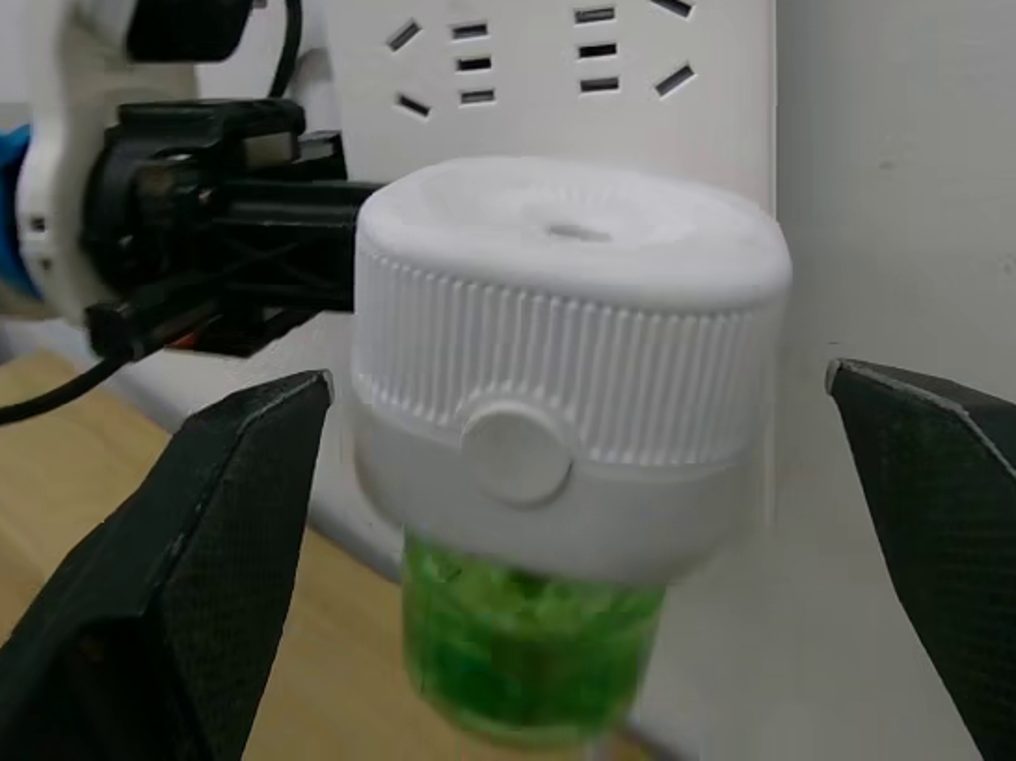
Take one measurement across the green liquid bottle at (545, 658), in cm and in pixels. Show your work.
True span ~ 3.8 cm
Edge pixels: (403, 627), (641, 679)
Span in pixels = sqrt((641 - 403)**2 + (679 - 627)**2) = 244 px
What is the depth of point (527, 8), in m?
0.150
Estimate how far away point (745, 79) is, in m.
0.145
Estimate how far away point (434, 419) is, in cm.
8.9
